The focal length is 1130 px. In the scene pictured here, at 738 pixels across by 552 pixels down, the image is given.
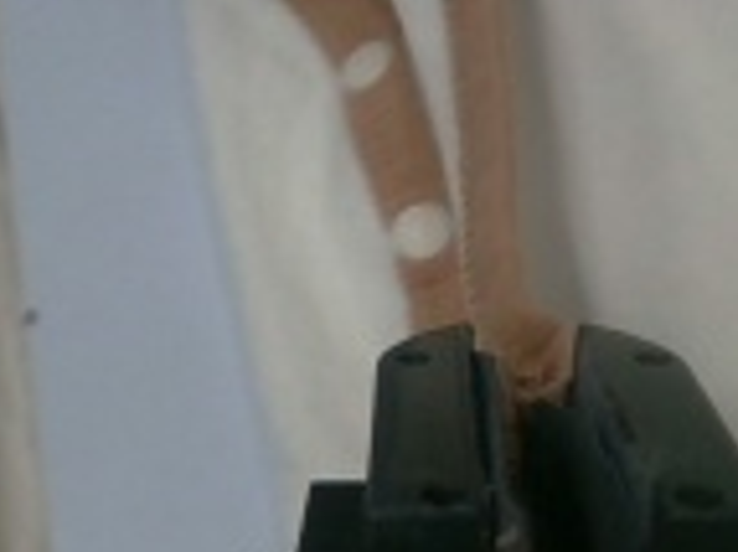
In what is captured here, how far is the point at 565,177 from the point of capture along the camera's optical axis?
16.3 cm

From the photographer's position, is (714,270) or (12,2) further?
(12,2)

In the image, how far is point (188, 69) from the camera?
185 mm

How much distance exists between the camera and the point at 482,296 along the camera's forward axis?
14.1 centimetres

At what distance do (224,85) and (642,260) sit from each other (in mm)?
71

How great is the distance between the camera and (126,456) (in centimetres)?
16.2

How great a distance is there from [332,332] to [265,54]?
0.049 m

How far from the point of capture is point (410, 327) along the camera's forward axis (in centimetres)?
15.7

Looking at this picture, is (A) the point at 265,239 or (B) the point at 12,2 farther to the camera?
(B) the point at 12,2

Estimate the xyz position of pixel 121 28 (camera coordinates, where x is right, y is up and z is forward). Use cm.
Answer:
(-4.1, 4.1, 19.4)

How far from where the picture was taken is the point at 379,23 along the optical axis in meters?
0.176

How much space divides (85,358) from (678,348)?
0.087m

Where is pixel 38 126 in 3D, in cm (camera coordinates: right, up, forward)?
(-5.4, 2.4, 19.0)

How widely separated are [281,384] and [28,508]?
62 mm

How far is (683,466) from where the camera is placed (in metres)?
0.079

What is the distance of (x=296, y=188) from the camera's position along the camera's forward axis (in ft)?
0.560

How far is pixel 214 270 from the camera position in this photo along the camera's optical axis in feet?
0.562

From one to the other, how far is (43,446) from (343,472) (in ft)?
0.154

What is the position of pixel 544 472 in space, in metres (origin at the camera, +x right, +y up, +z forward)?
(0.016, -0.018, 0.101)

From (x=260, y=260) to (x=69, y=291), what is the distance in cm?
3.2
